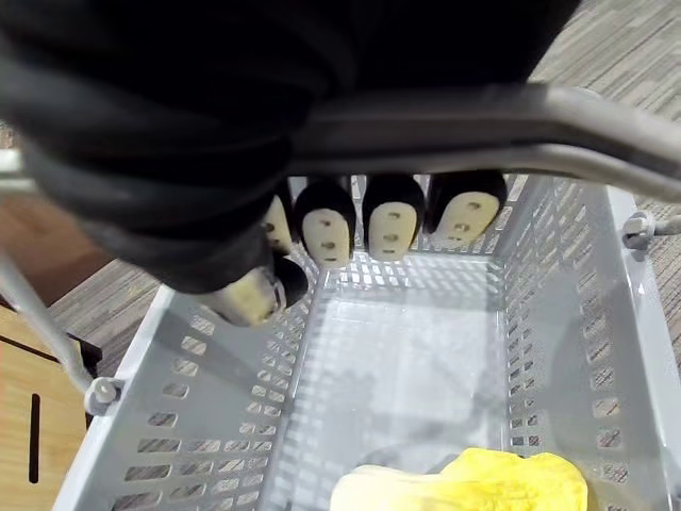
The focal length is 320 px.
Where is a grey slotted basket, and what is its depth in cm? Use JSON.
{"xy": [521, 341], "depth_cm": 28.3}
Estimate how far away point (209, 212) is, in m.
0.06
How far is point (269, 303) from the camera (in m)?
0.10
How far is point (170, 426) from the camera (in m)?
0.19
